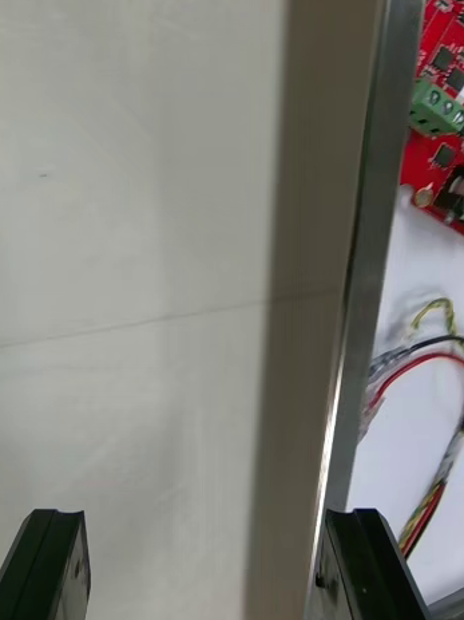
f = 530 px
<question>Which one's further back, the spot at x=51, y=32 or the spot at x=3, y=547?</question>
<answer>spot at x=3, y=547</answer>
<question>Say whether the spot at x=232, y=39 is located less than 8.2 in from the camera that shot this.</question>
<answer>Yes.</answer>
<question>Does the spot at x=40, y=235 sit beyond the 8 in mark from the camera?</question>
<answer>No.</answer>
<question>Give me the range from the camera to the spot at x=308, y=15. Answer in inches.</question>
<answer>5.4</answer>
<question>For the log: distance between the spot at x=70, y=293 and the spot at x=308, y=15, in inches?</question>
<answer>3.9</answer>
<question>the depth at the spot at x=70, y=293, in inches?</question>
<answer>5.5</answer>
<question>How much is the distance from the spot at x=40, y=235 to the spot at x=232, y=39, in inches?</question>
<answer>2.8</answer>
